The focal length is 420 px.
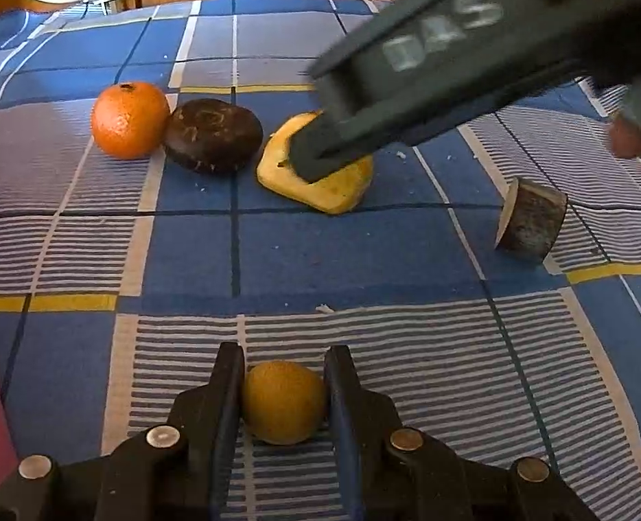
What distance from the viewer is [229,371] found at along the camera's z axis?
0.340ft

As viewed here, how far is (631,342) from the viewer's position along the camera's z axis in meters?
0.145

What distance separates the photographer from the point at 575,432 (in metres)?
0.118

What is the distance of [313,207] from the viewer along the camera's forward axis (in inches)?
6.91

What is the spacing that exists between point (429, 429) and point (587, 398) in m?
0.066

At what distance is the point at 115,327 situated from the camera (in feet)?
0.419

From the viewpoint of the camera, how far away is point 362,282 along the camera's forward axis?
0.155 metres

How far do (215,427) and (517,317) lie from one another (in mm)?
121

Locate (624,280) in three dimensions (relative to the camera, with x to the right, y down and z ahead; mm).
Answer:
(152, 11, 169)

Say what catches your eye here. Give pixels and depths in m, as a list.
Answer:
- small brown-yellow fruit (283, 402): 0.102 m

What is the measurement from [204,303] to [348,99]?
0.285 ft

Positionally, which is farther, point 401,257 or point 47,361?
point 401,257

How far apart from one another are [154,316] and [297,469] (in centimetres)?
6.9

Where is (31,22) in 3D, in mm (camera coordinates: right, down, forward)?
(-319, -268, 335)

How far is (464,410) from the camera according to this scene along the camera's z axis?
0.124 metres

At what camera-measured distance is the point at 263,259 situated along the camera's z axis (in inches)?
6.14

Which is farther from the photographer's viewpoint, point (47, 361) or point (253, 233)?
point (253, 233)

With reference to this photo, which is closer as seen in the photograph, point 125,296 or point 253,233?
point 125,296
